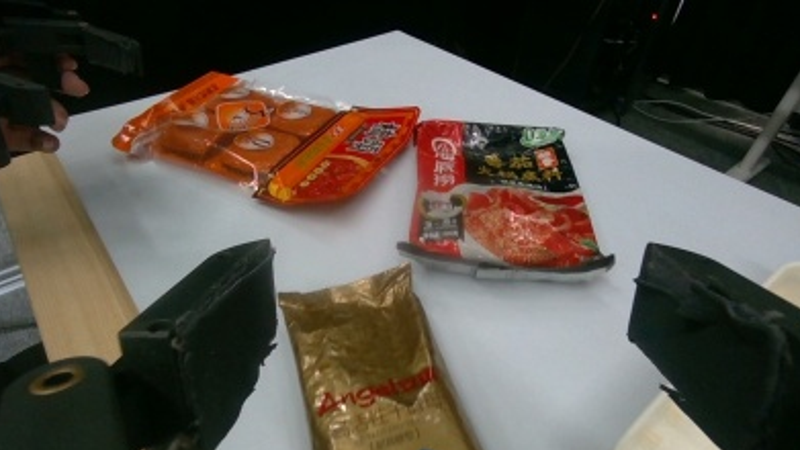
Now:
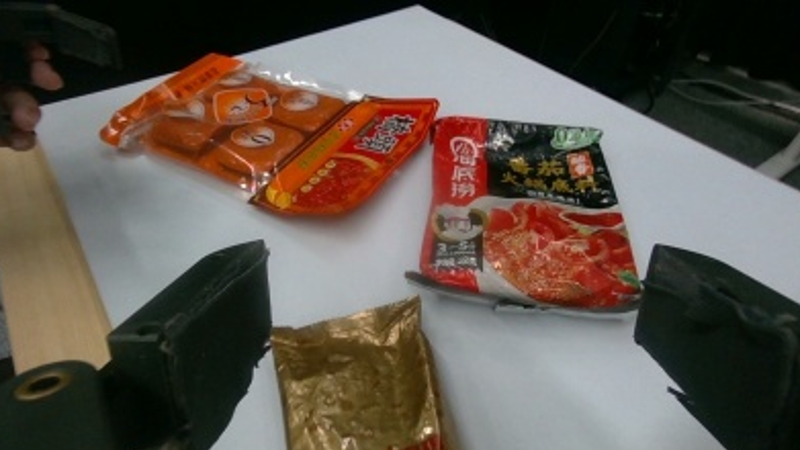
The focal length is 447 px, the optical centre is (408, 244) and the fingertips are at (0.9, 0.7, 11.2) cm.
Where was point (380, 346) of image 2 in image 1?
[378, 308]
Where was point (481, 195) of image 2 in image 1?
[460, 183]
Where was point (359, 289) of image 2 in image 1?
[356, 265]
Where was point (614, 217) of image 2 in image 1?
[576, 199]
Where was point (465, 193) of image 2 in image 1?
[446, 182]
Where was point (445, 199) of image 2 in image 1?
[428, 187]
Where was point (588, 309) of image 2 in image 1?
[555, 269]
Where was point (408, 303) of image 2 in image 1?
[400, 270]
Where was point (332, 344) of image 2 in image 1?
[335, 307]
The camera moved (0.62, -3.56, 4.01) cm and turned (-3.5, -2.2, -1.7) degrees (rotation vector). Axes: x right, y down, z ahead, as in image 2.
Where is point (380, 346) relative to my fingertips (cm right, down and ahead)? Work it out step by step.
Same point in image 1: (378, 308)
Lens distortion: small
With the camera's turn undone = (378, 308) rotated by (3.5, 2.2, 1.7) degrees = (394, 280)
Parallax in y = 280 - 346 = -66 px
Pixels from centre = 280 - 244 = 36 px
Depth = (focal length * move down - pixels from centre * move ahead) / parallax = (447 * (-3.56) - 36 * 4.01) / (-66) = (-1591.32 - 144.36) / (-66) = -1735.68 / (-66) = 26.3 cm
Right of the camera = (x - centre x) * depth / focal length = (380 - 408) * 26.3 / 447 = -1.6 cm
Down from the camera = (y - centre y) * depth / focal length = (346 - 244) * 26.3 / 447 = 6.0 cm
From the fingertips = (right, down, depth) - fingertips = (-1.6, 6.0, 26.3) - (0.9, 0.7, 11.2) = (-2.5, 5.3, 15.1) cm
Would closing now pinch that exact spot? no
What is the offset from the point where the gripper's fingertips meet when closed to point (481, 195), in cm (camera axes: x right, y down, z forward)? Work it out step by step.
Same point in image 1: (460, 183)
Lens distortion: small
With the camera's turn undone = (460, 183) rotated by (3.5, 2.2, 1.7) degrees = (480, 156)
Parallax in y = 156 - 195 = -39 px
Pixels from centre = 156 - 244 = -88 px
Depth = (focal length * move down - pixels from centre * move ahead) / parallax = (447 * (-3.56) - (-88) * 4.01) / (-39) = (-1591.32 - (-352.88)) / (-39) = -1238.44 / (-39) = 31.8 cm
Right of the camera = (x - centre x) * depth / focal length = (481 - 408) * 31.8 / 447 = 5.2 cm
Down from the camera = (y - centre y) * depth / focal length = (195 - 244) * 31.8 / 447 = -3.5 cm
From the fingertips = (right, down, depth) - fingertips = (5.2, -3.5, 31.8) - (0.9, 0.7, 11.2) = (4.3, -4.2, 20.6) cm
Would closing now pinch that exact spot? no
